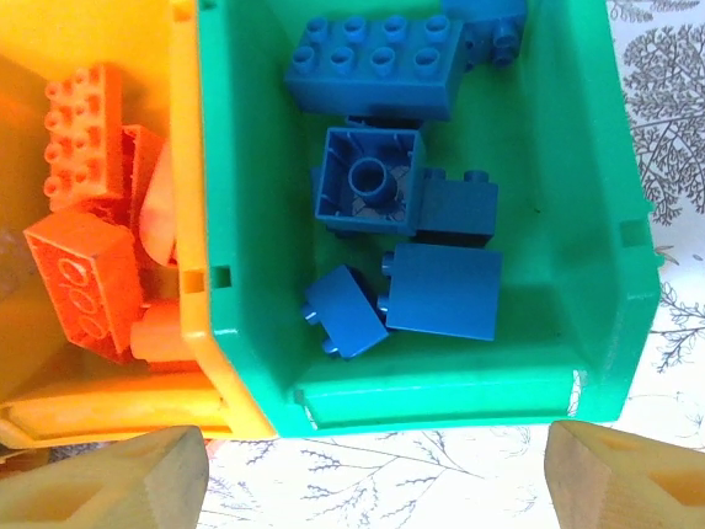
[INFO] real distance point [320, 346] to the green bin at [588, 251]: 106 millimetres
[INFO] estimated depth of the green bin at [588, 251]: 142 millimetres
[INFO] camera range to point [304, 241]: 197 millimetres
